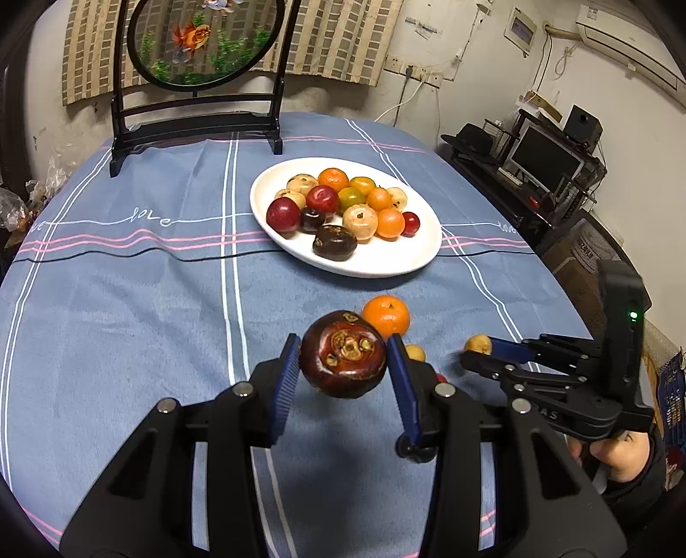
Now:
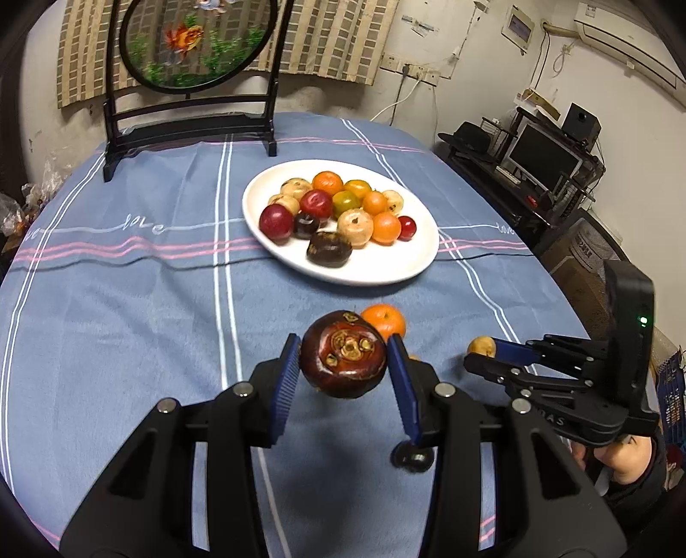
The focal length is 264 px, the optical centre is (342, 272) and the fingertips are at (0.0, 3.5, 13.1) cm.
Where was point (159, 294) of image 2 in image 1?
[166, 284]
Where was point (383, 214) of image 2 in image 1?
[387, 210]
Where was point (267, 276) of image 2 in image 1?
[273, 268]
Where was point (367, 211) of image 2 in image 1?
[372, 207]
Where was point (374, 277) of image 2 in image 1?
[378, 270]
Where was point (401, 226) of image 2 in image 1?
[405, 222]
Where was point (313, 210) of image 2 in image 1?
[319, 205]
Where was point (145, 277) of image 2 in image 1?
[153, 268]
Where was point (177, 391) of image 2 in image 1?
[183, 379]
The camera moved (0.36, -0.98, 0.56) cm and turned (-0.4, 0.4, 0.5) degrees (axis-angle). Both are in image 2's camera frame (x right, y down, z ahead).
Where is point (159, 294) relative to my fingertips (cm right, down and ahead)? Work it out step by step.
In image 1: (166, 284)
Lens distortion: too large to triangulate
Estimated depth ≈ 20.1 cm
Right of the camera ≈ -17.0 cm
Down from the camera ≈ 2.1 cm
Offset = (right, down, depth) − fingertips = (-17.0, 2.1, 20.1) − (0.0, 3.5, 13.1) = (-17.0, -1.4, 7.0) cm
Between the fingers? no
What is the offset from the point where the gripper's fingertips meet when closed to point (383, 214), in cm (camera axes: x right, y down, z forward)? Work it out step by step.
In image 1: (387, 210)
Lens distortion: small
Without the rotation = (387, 210) rotated by (0.4, -0.4, -0.5) degrees = (385, 208)
Disparity in y = 208 − 214 = -6 px, too small to triangulate
Estimated depth ≈ 32.0 cm
Right of the camera ≈ 5.0 cm
Down from the camera ≈ -7.2 cm
Offset = (right, down, depth) − fingertips = (5.0, -7.2, 32.0) − (0.0, 3.5, 13.1) = (5.0, -10.7, 18.9) cm
Between the fingers? no
